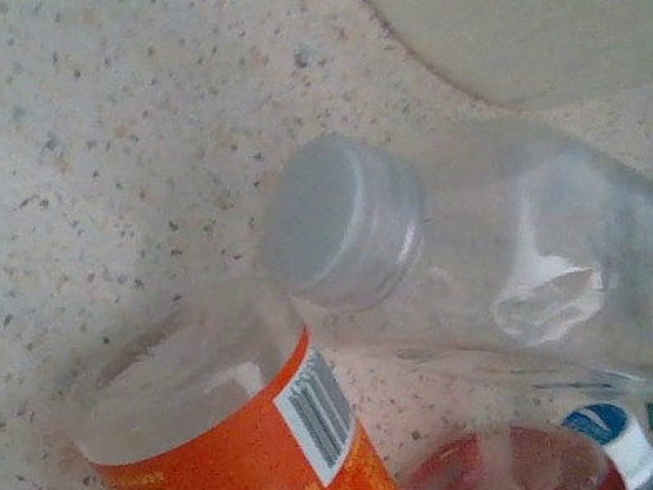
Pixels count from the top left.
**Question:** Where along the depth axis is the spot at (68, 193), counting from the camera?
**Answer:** Approximately 7 inches.

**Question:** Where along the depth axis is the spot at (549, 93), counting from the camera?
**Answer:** Approximately 10 inches.

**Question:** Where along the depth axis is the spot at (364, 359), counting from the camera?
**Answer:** Approximately 9 inches.

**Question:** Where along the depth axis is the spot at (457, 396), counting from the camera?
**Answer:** Approximately 10 inches.

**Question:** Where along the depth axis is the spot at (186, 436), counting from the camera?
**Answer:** Approximately 5 inches.

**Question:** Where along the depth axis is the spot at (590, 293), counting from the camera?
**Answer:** Approximately 6 inches.

